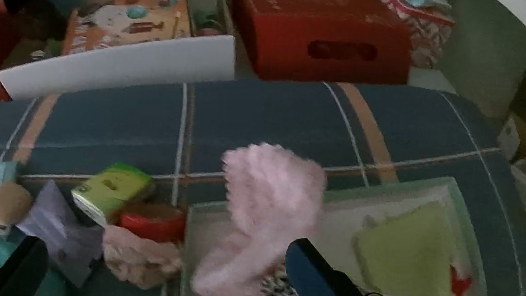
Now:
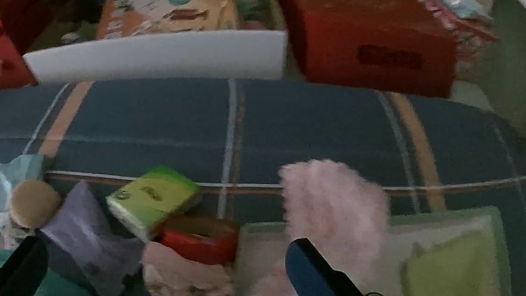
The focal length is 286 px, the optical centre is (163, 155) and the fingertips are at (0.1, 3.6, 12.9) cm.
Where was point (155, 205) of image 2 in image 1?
[113, 194]
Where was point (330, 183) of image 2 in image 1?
[267, 163]
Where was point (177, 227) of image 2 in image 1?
[132, 211]
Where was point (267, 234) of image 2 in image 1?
[213, 213]
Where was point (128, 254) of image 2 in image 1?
[92, 240]
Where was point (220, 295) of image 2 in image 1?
[172, 268]
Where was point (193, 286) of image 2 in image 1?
[147, 261]
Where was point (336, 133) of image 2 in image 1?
[282, 122]
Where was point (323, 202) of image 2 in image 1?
[262, 181]
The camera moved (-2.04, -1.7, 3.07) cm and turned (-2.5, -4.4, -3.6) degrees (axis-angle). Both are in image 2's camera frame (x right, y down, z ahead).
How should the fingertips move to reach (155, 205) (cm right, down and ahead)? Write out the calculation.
Same point in image 1: (113, 194)
Lens distortion: small
Corrected for the turn = (113, 194) rotated by (2.5, 4.4, 3.6) degrees = (134, 179)
Parallax in y = 179 − 205 = -26 px
Pixels from centre = 179 − 155 = 24 px
Depth = (focal length × move down − pixels from centre × move ahead) ÷ parallax = (286 × (-1.7) − 24 × 3.07) ÷ (-26) = (-486.2 − 73.68) ÷ (-26) = -559.88 ÷ (-26) = 21.5 cm
Right of the camera = (x − centre x) × depth ÷ focal length = (155 − 163) × 21.5 ÷ 286 = -0.6 cm
Down from the camera = (y − centre y) × depth ÷ focal length = (205 − 155) × 21.5 ÷ 286 = 3.8 cm
Offset = (right, down, depth) − fingertips = (-0.6, 3.8, 21.5) − (0.1, 3.6, 12.9) = (-0.7, 0.2, 8.6) cm
Would closing now pinch that exact spot? no
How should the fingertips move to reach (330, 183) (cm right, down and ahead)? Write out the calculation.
Same point in image 1: (267, 163)
Lens distortion: too large to triangulate
Depth ≈ 17.9 cm
Right of the camera ≈ 11.9 cm
Down from the camera ≈ 2.0 cm
Offset = (right, down, depth) − fingertips = (11.9, 2.0, 17.9) − (0.1, 3.6, 12.9) = (11.8, -1.6, 5.0) cm
Would closing now pinch that exact spot? no
